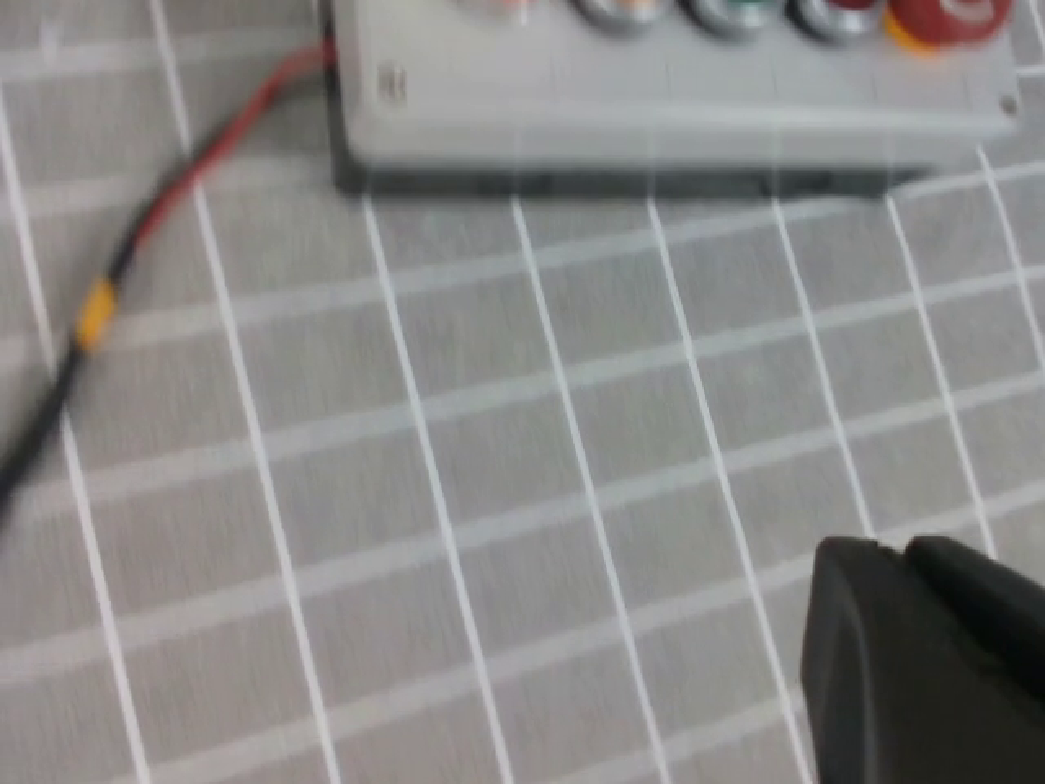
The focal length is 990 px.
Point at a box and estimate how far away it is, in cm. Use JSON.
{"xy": [653, 115], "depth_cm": 26.6}
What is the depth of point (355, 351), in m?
0.299
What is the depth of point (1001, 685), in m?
0.083
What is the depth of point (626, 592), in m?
0.311
